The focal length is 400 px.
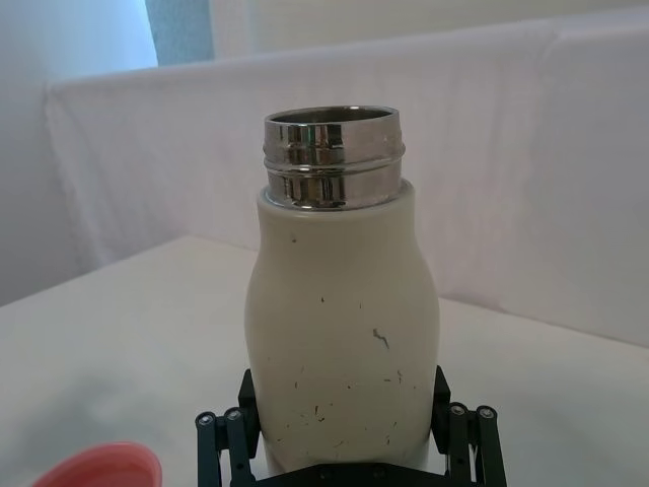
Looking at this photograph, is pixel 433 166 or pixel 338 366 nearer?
pixel 338 366

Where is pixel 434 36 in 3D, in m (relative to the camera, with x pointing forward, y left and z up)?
(0.400, -0.108, 0.216)

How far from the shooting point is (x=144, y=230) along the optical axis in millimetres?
839

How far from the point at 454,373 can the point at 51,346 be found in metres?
0.45

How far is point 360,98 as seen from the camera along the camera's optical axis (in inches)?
18.06

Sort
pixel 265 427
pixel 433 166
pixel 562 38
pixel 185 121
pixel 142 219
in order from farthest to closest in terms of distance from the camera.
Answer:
pixel 142 219
pixel 185 121
pixel 433 166
pixel 562 38
pixel 265 427

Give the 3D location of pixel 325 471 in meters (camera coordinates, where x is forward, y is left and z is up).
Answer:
(0.127, 0.001, -0.071)

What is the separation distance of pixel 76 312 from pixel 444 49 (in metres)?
0.55

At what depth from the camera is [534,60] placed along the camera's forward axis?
0.35 metres

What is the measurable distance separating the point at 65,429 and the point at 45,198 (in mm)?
735

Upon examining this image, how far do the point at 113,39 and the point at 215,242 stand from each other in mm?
609

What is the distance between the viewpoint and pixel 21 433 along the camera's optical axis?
338 mm

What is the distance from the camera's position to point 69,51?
2.864 feet

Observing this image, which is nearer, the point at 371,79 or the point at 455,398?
the point at 455,398

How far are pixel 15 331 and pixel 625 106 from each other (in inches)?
27.32

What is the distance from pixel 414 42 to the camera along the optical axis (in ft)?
1.35

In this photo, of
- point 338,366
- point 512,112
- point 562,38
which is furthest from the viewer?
point 512,112

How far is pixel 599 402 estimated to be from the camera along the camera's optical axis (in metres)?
0.33

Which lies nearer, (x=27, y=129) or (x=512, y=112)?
(x=512, y=112)

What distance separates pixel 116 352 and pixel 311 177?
42.7cm

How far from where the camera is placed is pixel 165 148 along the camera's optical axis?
693 mm

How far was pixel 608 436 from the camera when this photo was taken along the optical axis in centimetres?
29.8

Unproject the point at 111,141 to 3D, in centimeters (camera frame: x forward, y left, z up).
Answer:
(78.0, 42.6, 21.4)
